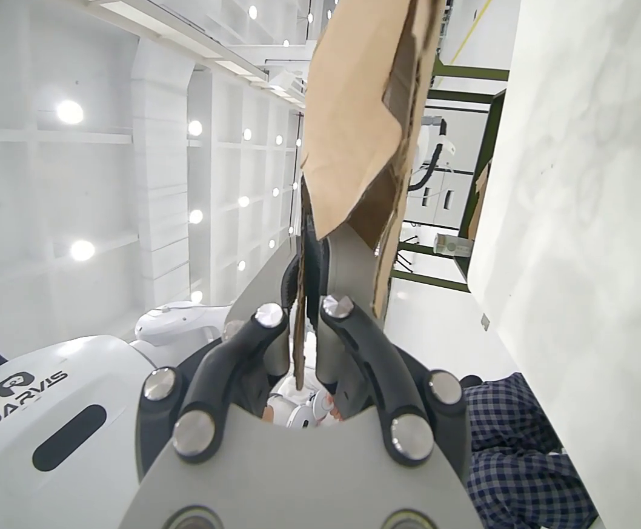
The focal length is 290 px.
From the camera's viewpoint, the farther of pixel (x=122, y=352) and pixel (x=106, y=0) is pixel (x=106, y=0).
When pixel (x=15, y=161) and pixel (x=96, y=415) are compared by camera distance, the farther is pixel (x=15, y=161).
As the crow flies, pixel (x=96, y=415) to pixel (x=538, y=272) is 0.512 m.
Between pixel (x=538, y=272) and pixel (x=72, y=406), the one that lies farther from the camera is pixel (x=538, y=272).
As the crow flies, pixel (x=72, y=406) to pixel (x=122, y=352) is 0.093 m.
